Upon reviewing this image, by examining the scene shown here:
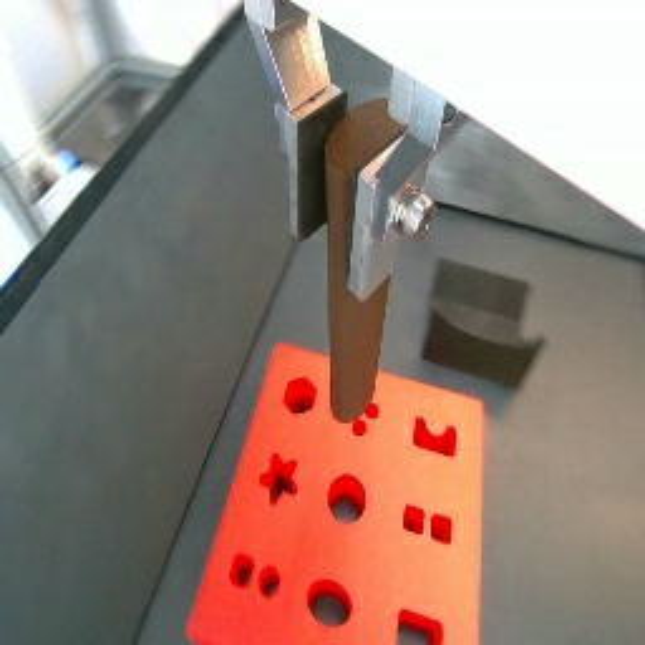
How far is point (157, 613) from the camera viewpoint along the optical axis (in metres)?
0.370

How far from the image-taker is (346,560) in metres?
0.343

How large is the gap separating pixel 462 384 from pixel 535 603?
183mm

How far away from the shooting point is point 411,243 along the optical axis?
59.5 cm

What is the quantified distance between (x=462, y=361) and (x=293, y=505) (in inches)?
9.58

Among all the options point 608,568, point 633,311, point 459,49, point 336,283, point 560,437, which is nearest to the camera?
point 459,49

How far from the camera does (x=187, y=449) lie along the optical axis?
42.3 centimetres

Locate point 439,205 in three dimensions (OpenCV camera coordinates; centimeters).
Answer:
(20.0, -14.4, 63.1)

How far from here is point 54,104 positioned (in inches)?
33.74

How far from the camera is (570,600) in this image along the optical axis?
0.368 m

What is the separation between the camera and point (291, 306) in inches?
21.39

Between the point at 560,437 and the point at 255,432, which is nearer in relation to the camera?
the point at 255,432

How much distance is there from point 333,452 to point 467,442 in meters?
0.133

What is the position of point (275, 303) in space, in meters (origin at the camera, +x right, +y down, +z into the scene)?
(-0.054, -0.022, 0.545)

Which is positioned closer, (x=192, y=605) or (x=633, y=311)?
(x=192, y=605)

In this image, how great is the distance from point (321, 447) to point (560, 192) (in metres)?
0.469

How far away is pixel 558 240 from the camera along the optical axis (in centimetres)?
58.9

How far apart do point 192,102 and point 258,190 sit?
0.385 ft

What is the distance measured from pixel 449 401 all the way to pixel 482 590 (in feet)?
0.450

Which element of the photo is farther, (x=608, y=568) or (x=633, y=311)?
(x=633, y=311)

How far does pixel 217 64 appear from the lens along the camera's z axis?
540mm

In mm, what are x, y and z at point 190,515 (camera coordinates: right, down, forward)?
(-131, 150, 413)

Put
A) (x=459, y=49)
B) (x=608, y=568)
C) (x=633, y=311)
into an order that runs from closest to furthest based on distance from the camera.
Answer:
(x=459, y=49), (x=608, y=568), (x=633, y=311)
